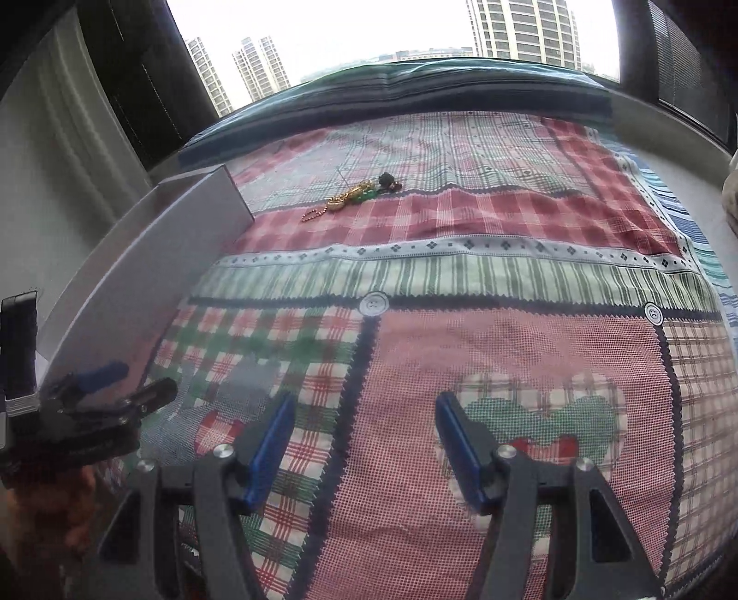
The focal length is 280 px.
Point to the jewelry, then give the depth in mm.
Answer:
(357, 196), 313 mm

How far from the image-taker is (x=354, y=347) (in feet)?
0.640

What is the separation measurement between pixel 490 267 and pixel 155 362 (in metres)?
0.341

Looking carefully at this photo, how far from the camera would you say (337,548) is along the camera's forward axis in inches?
4.75

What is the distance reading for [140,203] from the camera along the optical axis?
15.75 inches

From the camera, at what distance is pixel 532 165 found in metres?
0.285

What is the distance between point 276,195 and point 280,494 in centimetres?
39.0

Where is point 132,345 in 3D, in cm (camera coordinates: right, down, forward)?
(-27.9, 3.2, 25.6)

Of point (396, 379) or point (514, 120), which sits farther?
point (514, 120)

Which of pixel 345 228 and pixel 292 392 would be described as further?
pixel 345 228

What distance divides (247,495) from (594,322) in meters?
0.225

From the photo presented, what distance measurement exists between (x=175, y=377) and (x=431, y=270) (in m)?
0.255

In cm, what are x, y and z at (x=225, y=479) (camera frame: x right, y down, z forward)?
(-3.9, 4.5, 6.3)

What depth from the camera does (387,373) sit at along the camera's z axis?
178 mm

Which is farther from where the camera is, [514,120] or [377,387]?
[514,120]

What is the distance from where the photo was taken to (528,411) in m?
0.138

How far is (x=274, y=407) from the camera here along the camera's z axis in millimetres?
100

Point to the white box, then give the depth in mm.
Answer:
[152, 273], 257 mm

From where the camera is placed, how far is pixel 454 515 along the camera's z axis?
0.117 m
